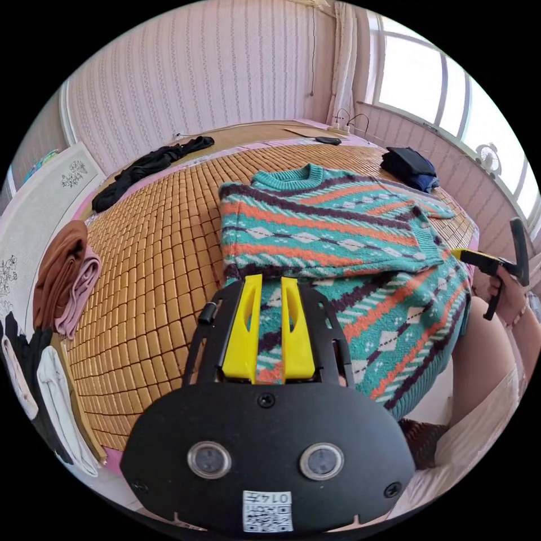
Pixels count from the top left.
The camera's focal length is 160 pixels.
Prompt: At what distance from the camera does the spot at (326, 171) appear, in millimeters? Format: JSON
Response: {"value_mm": 351}

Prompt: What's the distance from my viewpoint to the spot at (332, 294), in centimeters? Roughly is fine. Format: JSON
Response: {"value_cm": 19}

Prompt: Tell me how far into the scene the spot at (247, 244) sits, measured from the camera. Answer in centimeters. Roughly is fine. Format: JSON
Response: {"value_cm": 21}

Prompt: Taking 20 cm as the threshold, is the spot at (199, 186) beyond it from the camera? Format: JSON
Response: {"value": true}

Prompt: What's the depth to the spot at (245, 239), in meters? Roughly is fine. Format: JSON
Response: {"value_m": 0.22}

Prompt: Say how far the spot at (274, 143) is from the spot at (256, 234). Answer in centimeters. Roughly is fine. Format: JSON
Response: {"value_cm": 64}

